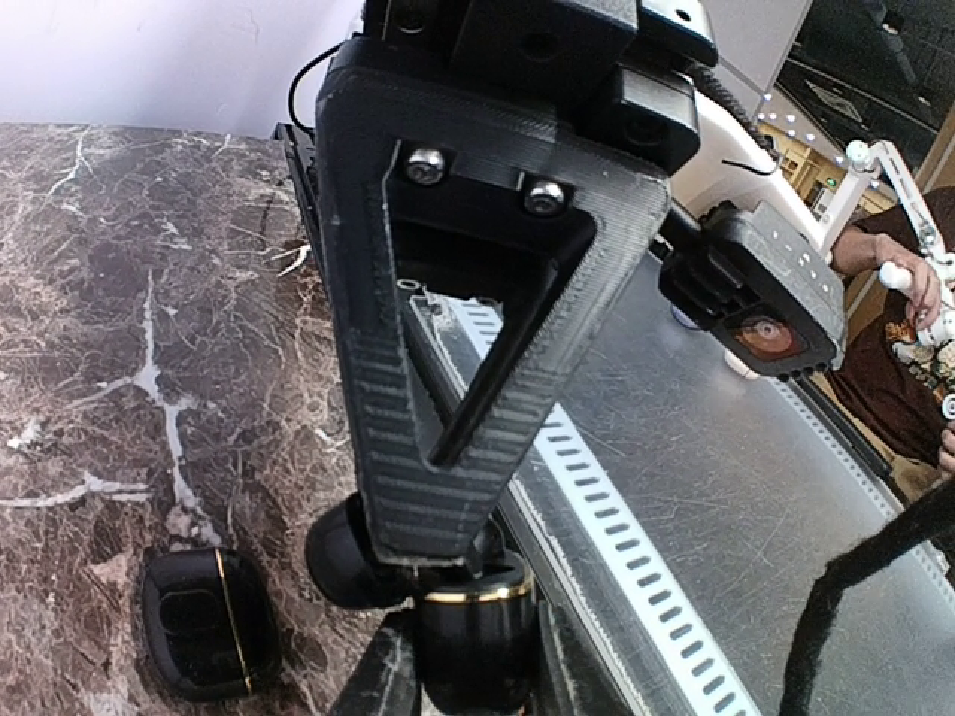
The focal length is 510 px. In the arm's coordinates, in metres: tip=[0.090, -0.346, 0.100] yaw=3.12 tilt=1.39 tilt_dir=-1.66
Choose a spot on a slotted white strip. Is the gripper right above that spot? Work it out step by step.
Slotted white strip: at (691, 655)
Where the gripper would land: (477, 631)
Offset right in the image ≈ 0.144 m
Offset up in the image ≈ 0.040 m (measured in the arm's xy plane; from this camera angle, the point appears below the landing spot)
Image right, in the arm's axes = (cos(yaw), sin(yaw)) = (cos(3.12), sin(3.12)) = (-1.000, 0.022)
Image up, in the arm's axes = (-sin(yaw), cos(yaw)) = (-0.022, -1.000)
Move = offset right × image right + offset up × image up = 0.144 × (-1.000, 0.022) + 0.040 × (-0.022, -1.000) = (-0.145, -0.037) m
New position = tip + move = (0.090, -0.346) + (-0.145, -0.037) = (-0.055, -0.383) m
Distance to move = √((-0.145)² + (-0.037)²) = 0.150 m
Lined up (within 0.02 m)? 0.150 ≥ 0.02, so no
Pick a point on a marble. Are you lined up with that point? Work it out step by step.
Marble: at (173, 410)
Where the gripper would land: (477, 631)
Offset right in the image ≈ -0.117 m
Offset up in the image ≈ 0.116 m
Image right, in the arm's axes = (cos(yaw), sin(yaw)) = (cos(3.12), sin(3.12)) = (-1.000, 0.022)
Image up, in the arm's axes = (-sin(yaw), cos(yaw)) = (-0.022, -1.000)
Move = offset right × image right + offset up × image up = -0.117 × (-1.000, 0.022) + 0.116 × (-0.022, -1.000) = (0.114, -0.119) m
New position = tip + move = (0.090, -0.346) + (0.114, -0.119) = (0.204, -0.465) m
Distance to move = √(0.114² + (-0.119)²) = 0.165 m
Lined up (within 0.02 m)? 0.165 ≥ 0.02, so no
